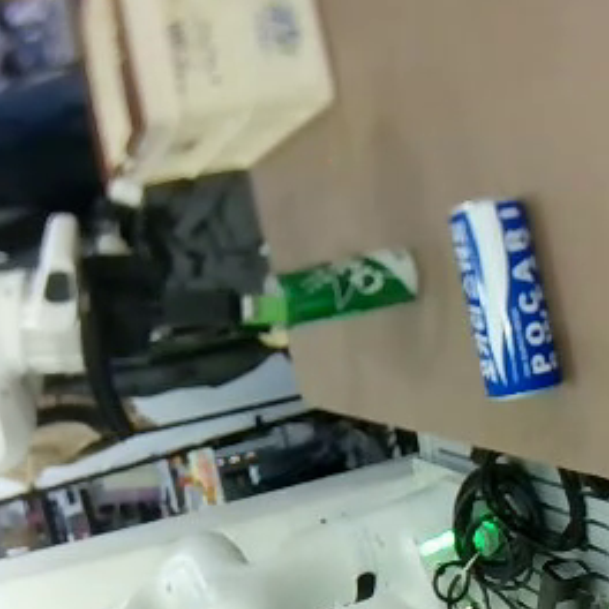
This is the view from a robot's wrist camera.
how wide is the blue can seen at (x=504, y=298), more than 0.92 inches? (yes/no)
yes
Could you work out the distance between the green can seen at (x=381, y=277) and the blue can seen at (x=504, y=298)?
Straight line: 8.2 inches.
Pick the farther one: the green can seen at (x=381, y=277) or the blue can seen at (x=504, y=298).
That would be the green can.
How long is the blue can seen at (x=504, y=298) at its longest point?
It's about 5.1 inches long.
